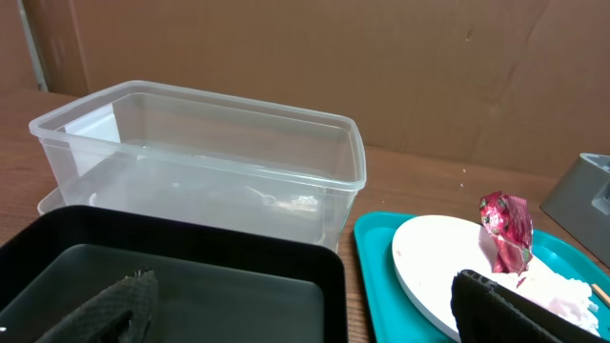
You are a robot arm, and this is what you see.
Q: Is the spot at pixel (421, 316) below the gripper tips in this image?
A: yes
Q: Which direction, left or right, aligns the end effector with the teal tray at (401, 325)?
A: right
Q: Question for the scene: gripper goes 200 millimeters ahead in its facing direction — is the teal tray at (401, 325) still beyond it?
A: no
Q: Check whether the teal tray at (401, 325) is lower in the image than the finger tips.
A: yes
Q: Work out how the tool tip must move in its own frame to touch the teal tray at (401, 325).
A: 87 millimeters to the right, then 174 millimeters down, then 118 millimeters forward
